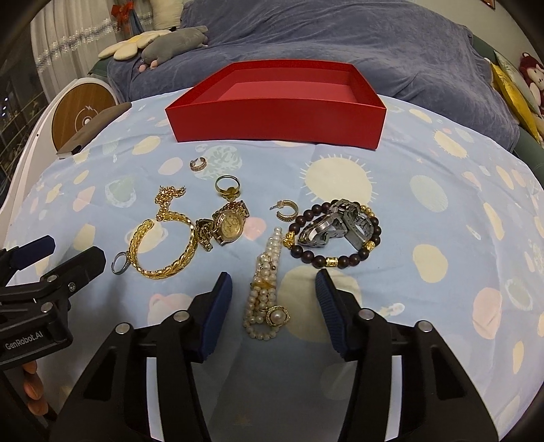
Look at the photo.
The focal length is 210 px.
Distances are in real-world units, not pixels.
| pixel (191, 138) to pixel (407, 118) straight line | 31.9 centimeters |
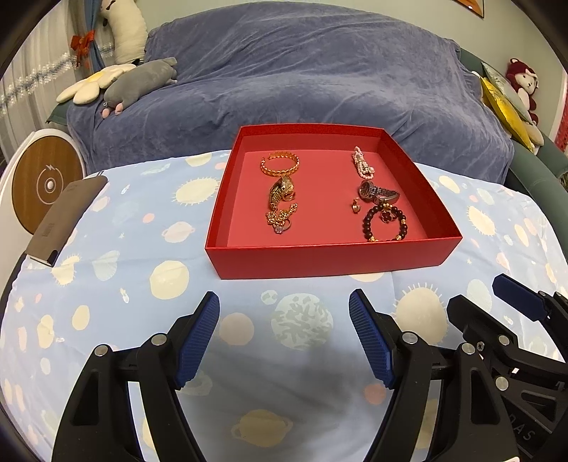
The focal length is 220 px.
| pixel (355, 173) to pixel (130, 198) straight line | 35.1 centimeters |
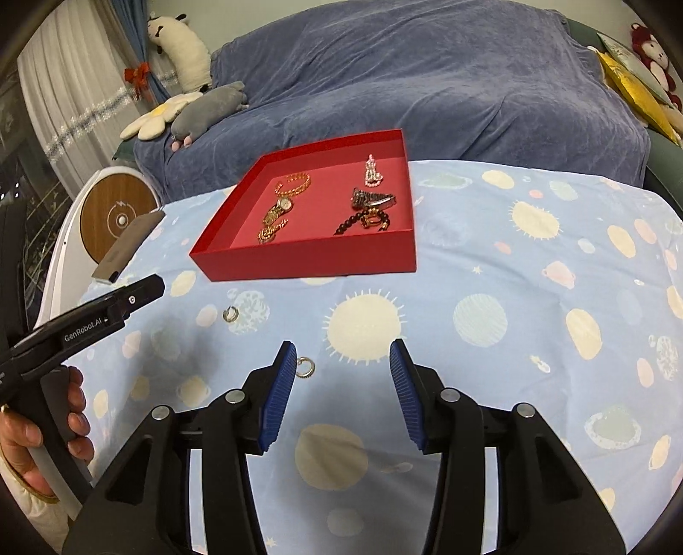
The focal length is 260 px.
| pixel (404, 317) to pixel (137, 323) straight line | 34.8 centimeters |
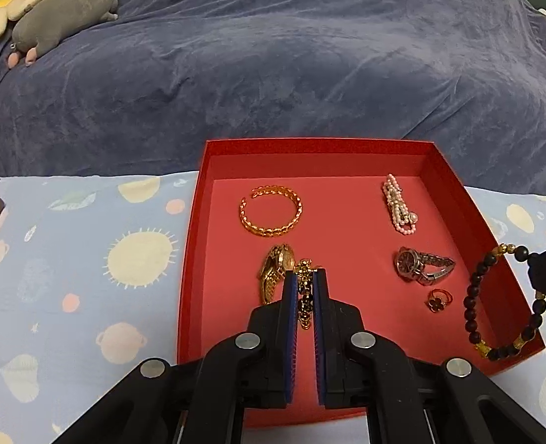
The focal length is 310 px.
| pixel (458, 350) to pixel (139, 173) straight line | 81.3 centimeters |
